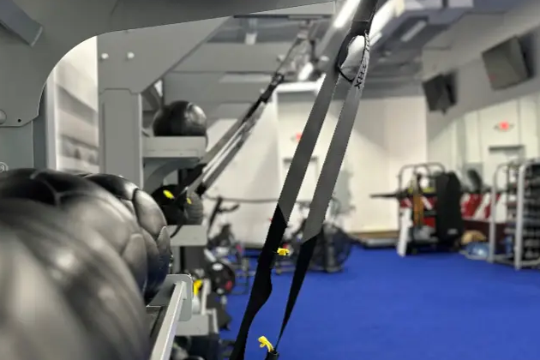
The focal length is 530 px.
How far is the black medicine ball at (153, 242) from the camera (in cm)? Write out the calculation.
Edge pixels: (88, 175), (149, 302)
Physical size: about 25.4 cm
Size in the image = sqrt((149 - 88)^2 + (302 - 175)^2) = 141 px
Depth = focal length * physical size / size in the image = 530 * 25.4 / 141 = 95.5 cm
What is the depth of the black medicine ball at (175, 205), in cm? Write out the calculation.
Edge pixels: (154, 199), (201, 199)
Physical size: about 19.5 cm
Size in the image = 201 - 154 = 47 px
Depth = focal length * physical size / size in the image = 530 * 19.5 / 47 = 219.9 cm
